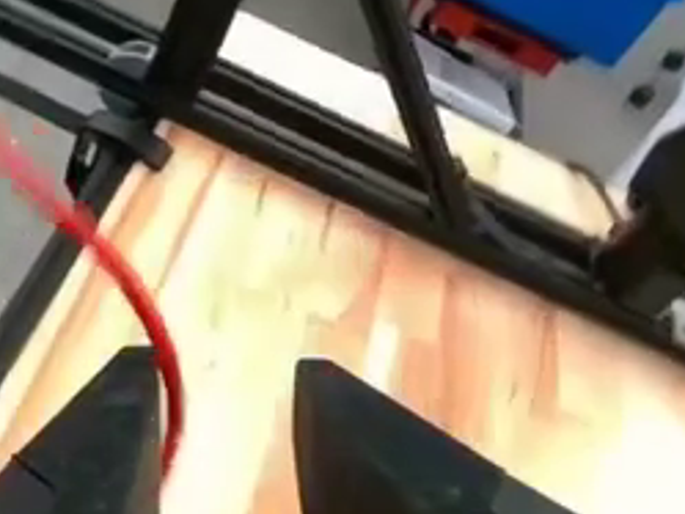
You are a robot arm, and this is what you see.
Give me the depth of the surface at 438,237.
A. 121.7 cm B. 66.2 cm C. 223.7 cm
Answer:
B
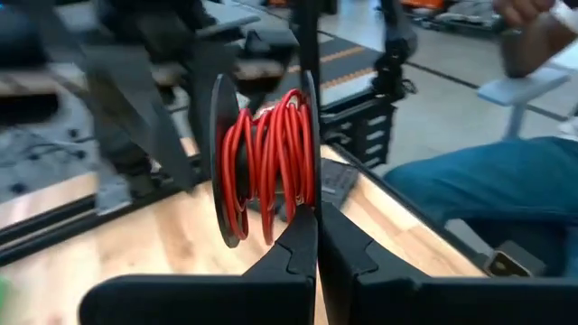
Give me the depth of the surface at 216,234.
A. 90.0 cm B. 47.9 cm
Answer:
B
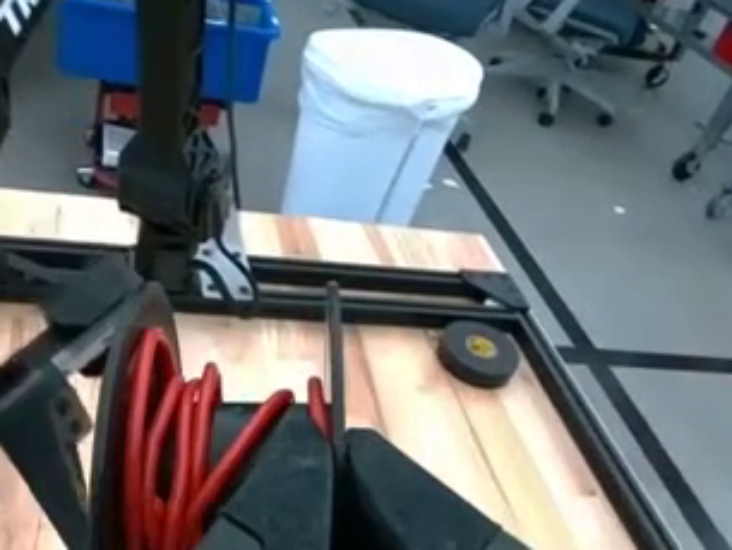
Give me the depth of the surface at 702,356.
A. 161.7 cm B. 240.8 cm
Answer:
B
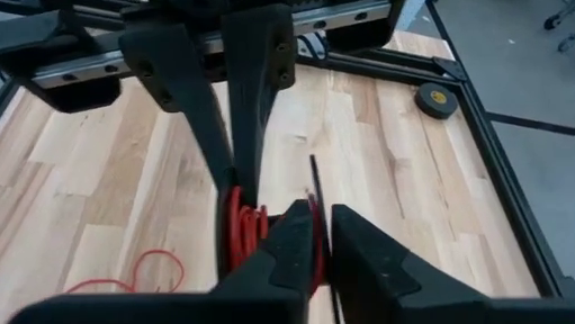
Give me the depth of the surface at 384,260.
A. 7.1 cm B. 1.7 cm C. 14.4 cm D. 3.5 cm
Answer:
A
